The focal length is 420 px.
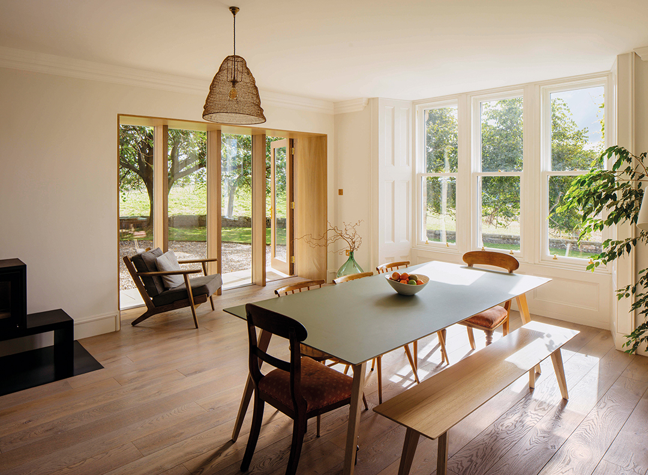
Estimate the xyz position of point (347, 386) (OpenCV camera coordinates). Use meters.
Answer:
(0.12, 0.77, 2.17)

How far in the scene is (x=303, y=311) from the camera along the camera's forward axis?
99.1 inches

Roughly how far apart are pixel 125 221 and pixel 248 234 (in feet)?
5.77

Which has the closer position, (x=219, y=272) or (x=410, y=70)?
(x=410, y=70)

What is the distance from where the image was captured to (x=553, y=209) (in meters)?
4.86

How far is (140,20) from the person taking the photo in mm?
3100

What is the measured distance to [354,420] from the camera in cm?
197

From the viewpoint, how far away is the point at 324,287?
10.3 ft

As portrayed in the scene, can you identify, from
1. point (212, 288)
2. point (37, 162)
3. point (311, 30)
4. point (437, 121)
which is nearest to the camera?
point (311, 30)

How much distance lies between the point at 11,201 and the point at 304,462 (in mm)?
3464

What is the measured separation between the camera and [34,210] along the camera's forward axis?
3.90 m

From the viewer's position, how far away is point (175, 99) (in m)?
4.73

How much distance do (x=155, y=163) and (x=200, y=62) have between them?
5.74 feet

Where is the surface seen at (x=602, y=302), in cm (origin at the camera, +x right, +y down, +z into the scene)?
(298, 69, 446)

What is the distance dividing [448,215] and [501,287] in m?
2.84

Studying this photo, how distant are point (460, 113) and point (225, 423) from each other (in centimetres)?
469

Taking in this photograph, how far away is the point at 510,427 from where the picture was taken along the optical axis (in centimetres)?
263

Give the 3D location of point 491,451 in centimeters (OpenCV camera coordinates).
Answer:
(96, 122, 239)

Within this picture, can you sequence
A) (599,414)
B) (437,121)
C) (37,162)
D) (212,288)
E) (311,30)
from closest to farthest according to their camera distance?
1. (599,414)
2. (311,30)
3. (37,162)
4. (212,288)
5. (437,121)

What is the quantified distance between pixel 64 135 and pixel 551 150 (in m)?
5.23

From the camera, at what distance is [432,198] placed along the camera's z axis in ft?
19.7

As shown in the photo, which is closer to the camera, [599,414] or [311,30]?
[599,414]

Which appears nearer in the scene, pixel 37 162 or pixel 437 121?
pixel 37 162
